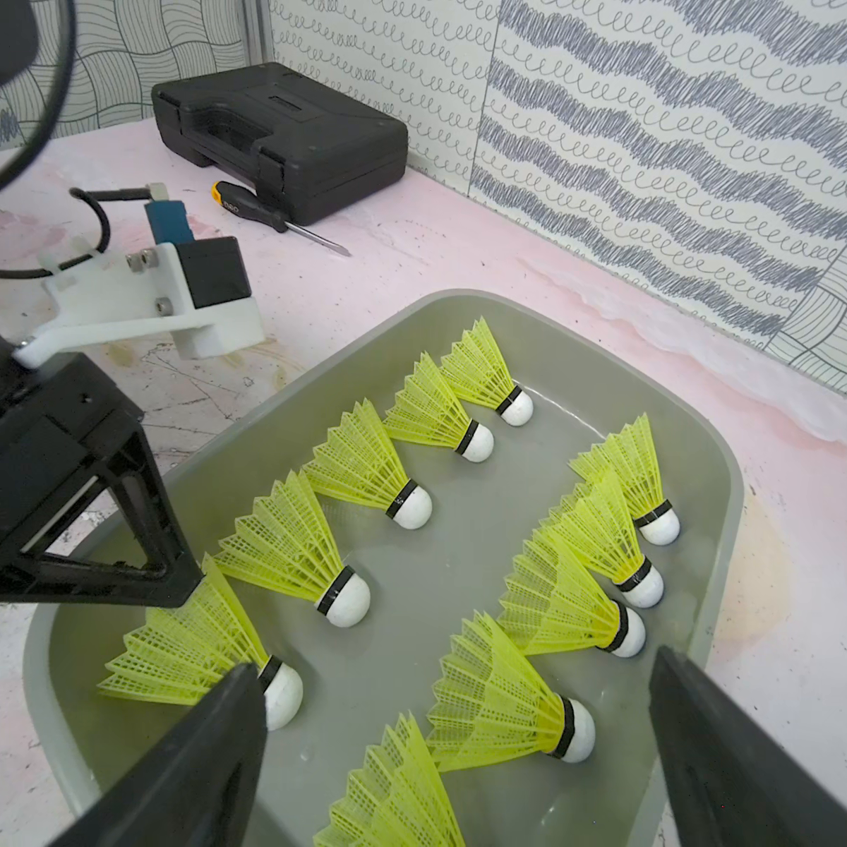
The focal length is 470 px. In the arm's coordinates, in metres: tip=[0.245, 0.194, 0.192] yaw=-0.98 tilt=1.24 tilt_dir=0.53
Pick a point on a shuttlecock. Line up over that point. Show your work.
Shuttlecock: at (500, 716)
Where the gripper would land: (399, 791)
Gap right in the picture ≈ 0.042 m
Gap up in the picture ≈ 0.027 m
Picture right, in the arm's axes = (cos(yaw), sin(yaw)) = (cos(-0.98), sin(-0.98)) = (0.557, -0.830)
Picture up, in the arm's axes = (-sin(yaw), cos(yaw)) = (0.830, 0.557)
Move = gap right × picture right + gap up × picture up = 0.042 × (0.557, -0.830) + 0.027 × (0.830, 0.557) = (0.046, -0.020) m
Target = tip + move = (0.245, 0.194) + (0.046, -0.020) = (0.291, 0.174) m
Length of the move = √(0.046² + (-0.020)²) = 0.050 m
Lined up already (within 0.02 m)? 0.050 ≥ 0.02, so no
